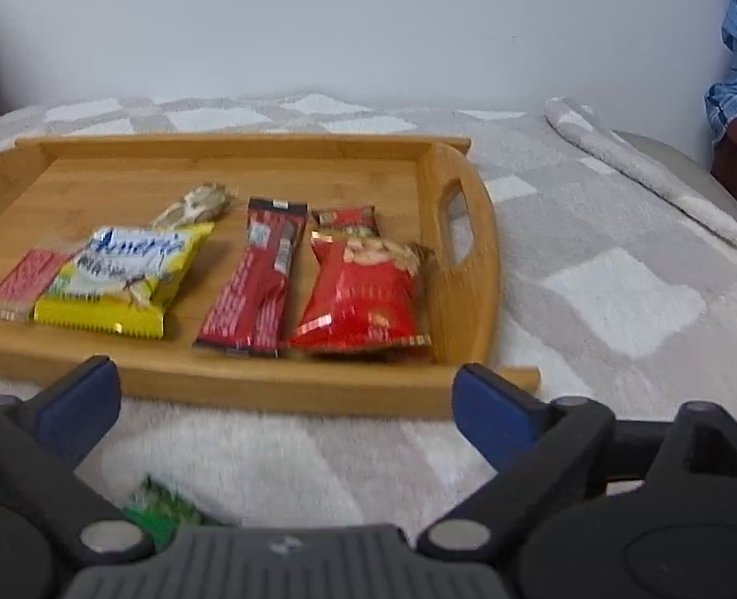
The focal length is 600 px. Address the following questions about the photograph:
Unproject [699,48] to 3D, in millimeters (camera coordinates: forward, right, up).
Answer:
(577, 400, 274)

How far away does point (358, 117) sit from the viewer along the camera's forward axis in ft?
1.91

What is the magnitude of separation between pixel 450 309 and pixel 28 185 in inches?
13.31

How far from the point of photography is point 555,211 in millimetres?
411

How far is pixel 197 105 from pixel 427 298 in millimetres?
424

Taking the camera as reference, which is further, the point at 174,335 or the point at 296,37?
the point at 296,37

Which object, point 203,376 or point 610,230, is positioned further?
point 610,230

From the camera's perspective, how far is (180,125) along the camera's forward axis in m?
0.54

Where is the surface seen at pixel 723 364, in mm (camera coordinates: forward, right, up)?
(285, 196, -41)

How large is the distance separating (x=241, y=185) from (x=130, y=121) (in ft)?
0.75

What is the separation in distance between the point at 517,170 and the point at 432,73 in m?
0.23

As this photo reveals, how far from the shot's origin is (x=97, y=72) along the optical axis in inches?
26.09

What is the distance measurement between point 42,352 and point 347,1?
0.52 m

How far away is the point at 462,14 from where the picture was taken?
0.59 m

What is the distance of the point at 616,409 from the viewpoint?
262mm

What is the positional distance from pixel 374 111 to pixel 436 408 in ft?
1.41

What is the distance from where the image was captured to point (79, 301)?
27.1cm

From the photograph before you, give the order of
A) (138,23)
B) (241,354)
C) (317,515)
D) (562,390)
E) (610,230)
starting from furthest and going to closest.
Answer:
(138,23), (610,230), (562,390), (241,354), (317,515)

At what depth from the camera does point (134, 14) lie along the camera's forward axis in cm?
61.6

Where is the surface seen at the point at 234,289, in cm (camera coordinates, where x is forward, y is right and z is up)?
(27.5, -6.3, 0.4)

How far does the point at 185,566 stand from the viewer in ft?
0.18

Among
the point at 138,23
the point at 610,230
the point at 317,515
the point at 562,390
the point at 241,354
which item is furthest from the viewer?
the point at 138,23

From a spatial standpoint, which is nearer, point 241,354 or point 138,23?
point 241,354
